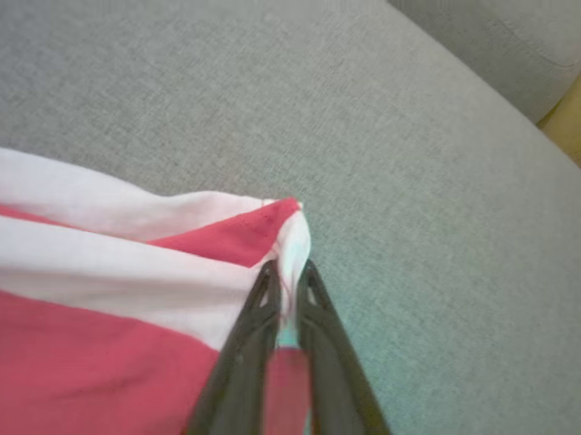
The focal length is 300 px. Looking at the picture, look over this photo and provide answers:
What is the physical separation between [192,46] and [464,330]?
24.3cm

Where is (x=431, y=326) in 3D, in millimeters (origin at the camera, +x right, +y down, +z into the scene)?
(84, 65, 180)

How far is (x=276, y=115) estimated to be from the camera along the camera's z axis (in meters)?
0.18

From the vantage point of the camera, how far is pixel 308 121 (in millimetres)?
188

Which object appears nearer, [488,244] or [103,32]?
[103,32]

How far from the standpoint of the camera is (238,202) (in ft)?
0.51

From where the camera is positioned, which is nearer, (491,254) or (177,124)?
(177,124)

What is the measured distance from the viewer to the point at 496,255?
21.2cm

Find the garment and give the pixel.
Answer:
(15, 331)

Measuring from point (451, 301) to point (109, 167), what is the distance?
0.693 feet

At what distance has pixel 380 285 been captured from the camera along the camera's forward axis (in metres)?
0.18

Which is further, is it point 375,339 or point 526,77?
point 526,77

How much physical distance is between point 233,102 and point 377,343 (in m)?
0.16

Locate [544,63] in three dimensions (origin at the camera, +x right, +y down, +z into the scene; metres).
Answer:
(0.281, -0.170, 0.324)

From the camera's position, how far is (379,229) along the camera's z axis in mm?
185

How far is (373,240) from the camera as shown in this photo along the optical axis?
182 millimetres

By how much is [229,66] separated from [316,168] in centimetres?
8.3

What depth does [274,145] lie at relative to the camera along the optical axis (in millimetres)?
176
